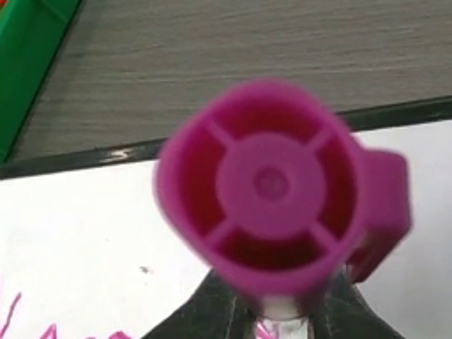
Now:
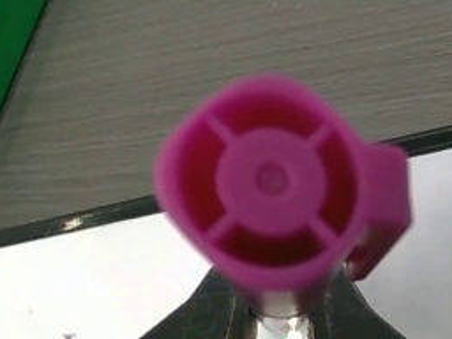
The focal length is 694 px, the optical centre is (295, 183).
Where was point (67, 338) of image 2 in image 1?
[144, 270]
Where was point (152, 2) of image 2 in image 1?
out of view
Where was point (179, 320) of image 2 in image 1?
on the gripper
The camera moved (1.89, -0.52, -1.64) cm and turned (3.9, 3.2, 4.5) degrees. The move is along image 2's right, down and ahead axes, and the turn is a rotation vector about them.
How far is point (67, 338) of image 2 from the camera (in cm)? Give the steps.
Match in image 1: (144, 270)
Lens distortion: small
Corrected for the turn = (144, 270) rotated by (-3.9, -3.2, -4.5) degrees = (110, 333)
Parallax in x = 110 - 67 = 43 px
Pixels from centre = 110 - 295 = -185 px
Depth = (focal length × move right - pixels from centre × move ahead) / parallax = (694 × 1.89 - (-185) × (-1.64)) / 43 = (1311.66 - 303.4) / 43 = 1008.26 / 43 = 23.4 cm
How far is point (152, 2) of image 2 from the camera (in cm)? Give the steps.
Match in image 1: out of view, so can't triangulate
Depth by eye ≈ 55.6 cm
